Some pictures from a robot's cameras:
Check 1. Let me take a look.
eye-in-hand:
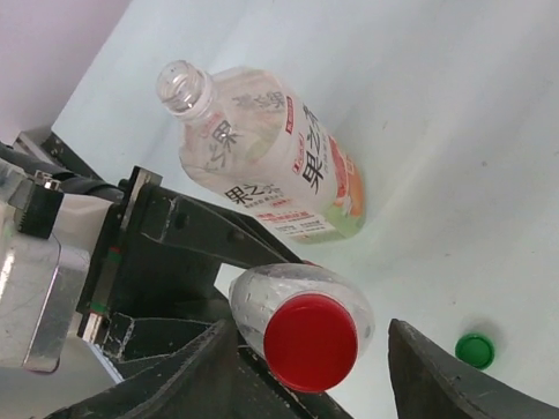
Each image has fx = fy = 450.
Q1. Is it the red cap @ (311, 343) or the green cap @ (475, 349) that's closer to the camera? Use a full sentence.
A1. Looking at the red cap @ (311, 343) and the green cap @ (475, 349), the camera sits closer to the red cap.

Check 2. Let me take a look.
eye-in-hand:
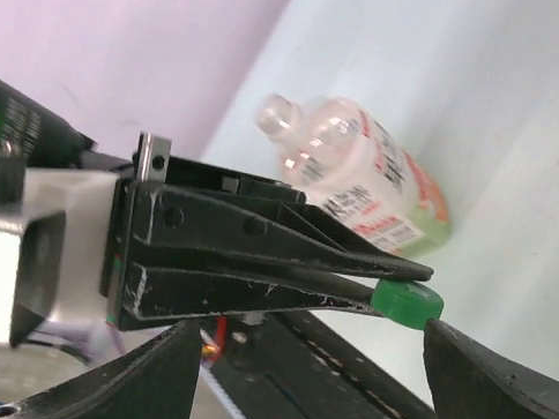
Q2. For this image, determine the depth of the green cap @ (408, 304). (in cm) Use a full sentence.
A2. In camera coordinates, the green cap @ (408, 304) has a depth of 18.4 cm.

